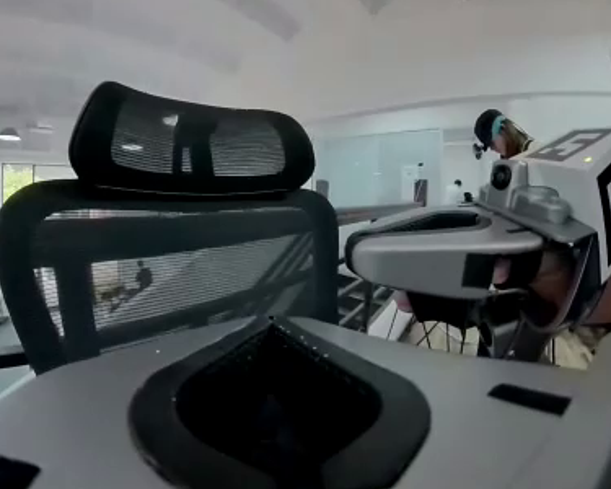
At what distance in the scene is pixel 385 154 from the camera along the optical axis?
443.3 centimetres

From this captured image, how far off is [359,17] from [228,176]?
378.3 cm

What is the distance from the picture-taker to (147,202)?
276 millimetres

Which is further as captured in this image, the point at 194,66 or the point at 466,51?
the point at 194,66

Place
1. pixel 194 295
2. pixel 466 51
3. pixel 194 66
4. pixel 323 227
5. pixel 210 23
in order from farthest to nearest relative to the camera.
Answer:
pixel 194 66, pixel 210 23, pixel 466 51, pixel 323 227, pixel 194 295

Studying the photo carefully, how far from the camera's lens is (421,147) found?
13.224 ft

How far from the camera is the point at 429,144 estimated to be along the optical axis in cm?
393.5

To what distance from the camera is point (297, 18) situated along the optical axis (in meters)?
2.681

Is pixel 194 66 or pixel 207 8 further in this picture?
pixel 194 66

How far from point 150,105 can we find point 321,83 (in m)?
3.624

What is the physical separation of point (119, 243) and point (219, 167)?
6.97 inches

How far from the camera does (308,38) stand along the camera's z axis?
9.613ft

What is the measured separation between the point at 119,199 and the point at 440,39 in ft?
11.085

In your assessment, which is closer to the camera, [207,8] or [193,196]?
[193,196]

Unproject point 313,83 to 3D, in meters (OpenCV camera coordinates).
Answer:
(0.187, -2.395, 3.215)

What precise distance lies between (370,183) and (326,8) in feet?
10.509

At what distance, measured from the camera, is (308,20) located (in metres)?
2.746

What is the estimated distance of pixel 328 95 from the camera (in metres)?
3.155

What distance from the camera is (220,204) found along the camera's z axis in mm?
353

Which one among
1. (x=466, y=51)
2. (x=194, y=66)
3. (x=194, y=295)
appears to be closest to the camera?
(x=194, y=295)

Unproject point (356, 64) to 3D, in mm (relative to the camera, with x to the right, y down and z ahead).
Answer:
(759, -2358, 2741)

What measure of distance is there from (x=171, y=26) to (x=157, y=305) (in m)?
4.155

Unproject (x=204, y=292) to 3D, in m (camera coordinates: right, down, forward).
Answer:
(-0.148, 0.076, 0.352)
